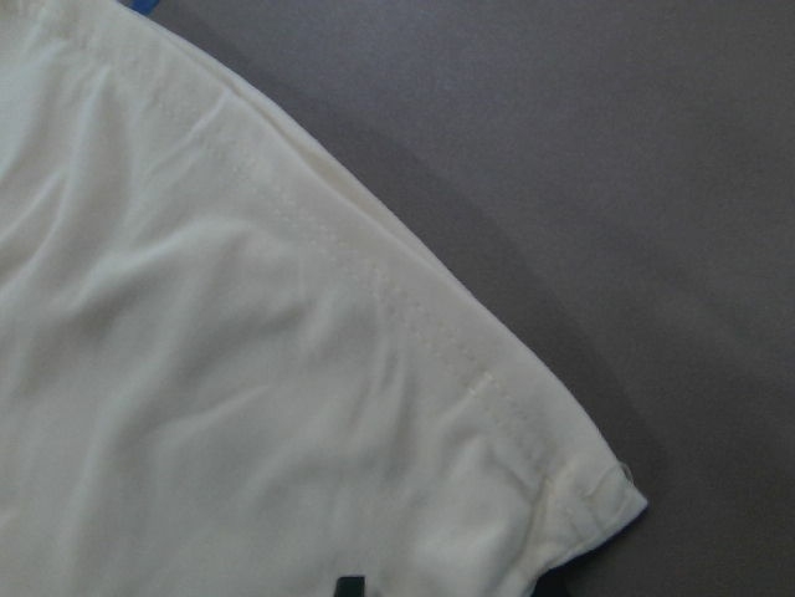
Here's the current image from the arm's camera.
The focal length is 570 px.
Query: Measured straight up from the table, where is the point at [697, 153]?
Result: 0 mm
